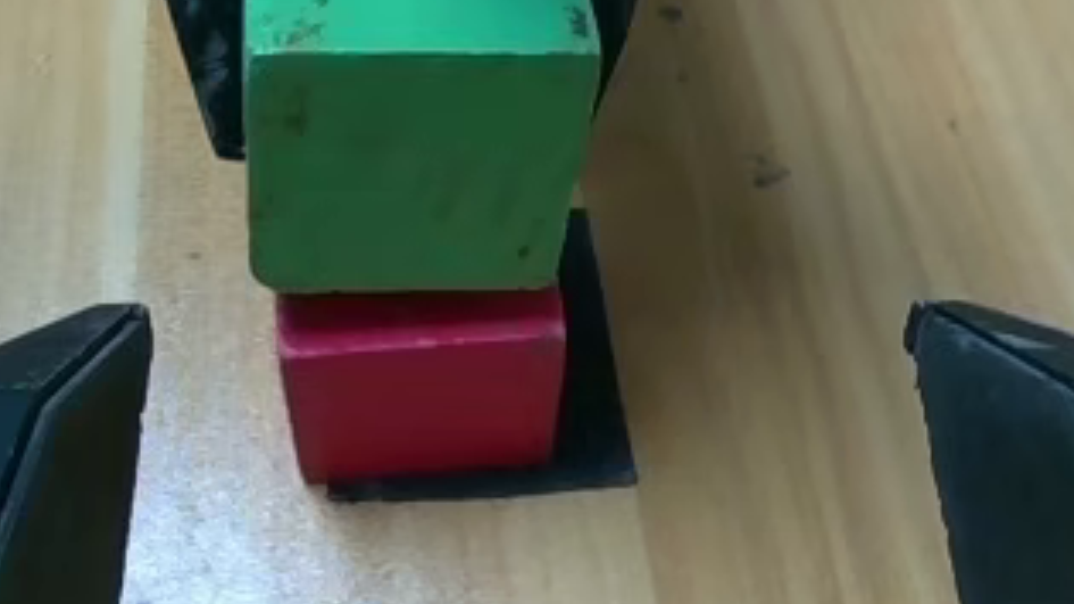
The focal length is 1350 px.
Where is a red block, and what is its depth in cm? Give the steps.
Pixel: (417, 377)
Edge pixels: (285, 390), (565, 382)
Size in the image = sqrt((565 - 285)**2 + (390 - 382)**2) = 280 px
True size ~ 3.9 cm
Depth = focal length * true size / size in the image = 1350 * 3.9 / 280 = 18.8 cm
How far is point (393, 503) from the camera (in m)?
0.207
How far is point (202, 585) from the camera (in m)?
0.201
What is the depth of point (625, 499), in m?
0.207
